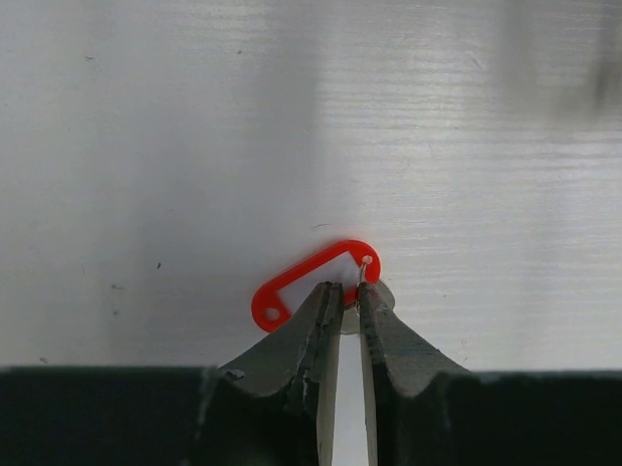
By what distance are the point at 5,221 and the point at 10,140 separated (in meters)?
0.025

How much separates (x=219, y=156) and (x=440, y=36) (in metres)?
0.079

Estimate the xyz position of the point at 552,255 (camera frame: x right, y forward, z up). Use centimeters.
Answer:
(9.7, 16.6, -0.9)

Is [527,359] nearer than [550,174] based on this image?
No

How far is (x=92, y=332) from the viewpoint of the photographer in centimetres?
15.2

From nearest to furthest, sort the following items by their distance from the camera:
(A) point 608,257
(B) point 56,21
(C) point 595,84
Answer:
1. (B) point 56,21
2. (C) point 595,84
3. (A) point 608,257

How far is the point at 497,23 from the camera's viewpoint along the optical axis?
5.35 inches

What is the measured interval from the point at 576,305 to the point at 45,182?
0.200 meters

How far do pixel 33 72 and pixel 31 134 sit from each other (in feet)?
0.055

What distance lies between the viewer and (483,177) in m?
0.152

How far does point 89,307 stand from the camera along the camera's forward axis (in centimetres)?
15.0

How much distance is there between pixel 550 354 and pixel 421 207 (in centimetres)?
9.5

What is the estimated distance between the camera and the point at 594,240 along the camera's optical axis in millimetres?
166

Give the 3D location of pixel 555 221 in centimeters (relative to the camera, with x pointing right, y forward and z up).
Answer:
(9.5, 16.1, 0.5)

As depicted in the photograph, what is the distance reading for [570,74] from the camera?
14.4 cm

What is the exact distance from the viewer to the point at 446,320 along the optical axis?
169mm

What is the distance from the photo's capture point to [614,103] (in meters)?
0.149

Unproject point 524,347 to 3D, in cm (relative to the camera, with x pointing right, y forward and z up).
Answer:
(9.2, 17.8, -4.9)

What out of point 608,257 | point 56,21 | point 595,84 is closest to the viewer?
point 56,21

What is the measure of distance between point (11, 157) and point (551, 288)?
0.193 m

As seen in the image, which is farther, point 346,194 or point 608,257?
point 608,257

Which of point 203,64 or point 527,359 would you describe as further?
point 527,359

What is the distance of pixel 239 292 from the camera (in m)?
0.154
